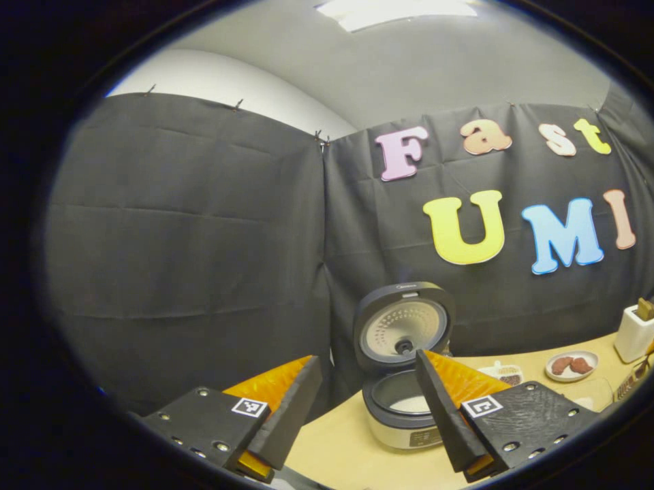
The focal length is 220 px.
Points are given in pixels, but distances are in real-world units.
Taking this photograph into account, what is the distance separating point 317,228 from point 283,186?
0.33 metres

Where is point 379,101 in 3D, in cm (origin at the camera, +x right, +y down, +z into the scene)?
(62.4, -233.3, 238.4)

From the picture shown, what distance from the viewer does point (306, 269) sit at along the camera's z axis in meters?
1.09

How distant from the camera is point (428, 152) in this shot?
966 millimetres

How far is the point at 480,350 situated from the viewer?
647 millimetres

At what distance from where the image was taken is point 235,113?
974 mm

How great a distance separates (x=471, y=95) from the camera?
1.67 meters

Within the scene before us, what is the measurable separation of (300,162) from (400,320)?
1188 mm

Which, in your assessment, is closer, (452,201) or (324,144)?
(452,201)

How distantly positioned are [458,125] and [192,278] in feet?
4.94

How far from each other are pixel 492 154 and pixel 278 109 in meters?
2.19

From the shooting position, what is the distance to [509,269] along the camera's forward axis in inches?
24.75

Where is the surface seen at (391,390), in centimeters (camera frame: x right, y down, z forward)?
(13.3, 39.7, 39.4)

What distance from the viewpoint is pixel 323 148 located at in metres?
1.46

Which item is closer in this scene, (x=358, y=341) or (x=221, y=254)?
(x=358, y=341)

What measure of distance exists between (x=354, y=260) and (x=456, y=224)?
537 millimetres

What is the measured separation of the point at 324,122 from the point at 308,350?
114.98 inches

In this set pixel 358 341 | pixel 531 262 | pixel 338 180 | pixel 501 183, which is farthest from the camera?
pixel 338 180

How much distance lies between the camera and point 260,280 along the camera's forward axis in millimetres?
898

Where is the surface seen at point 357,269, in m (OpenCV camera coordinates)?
(0.150, 0.142, 1.073)

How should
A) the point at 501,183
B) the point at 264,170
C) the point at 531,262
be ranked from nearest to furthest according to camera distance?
the point at 531,262, the point at 501,183, the point at 264,170

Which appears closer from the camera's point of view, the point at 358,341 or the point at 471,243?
the point at 358,341

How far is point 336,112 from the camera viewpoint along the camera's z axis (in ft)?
9.28
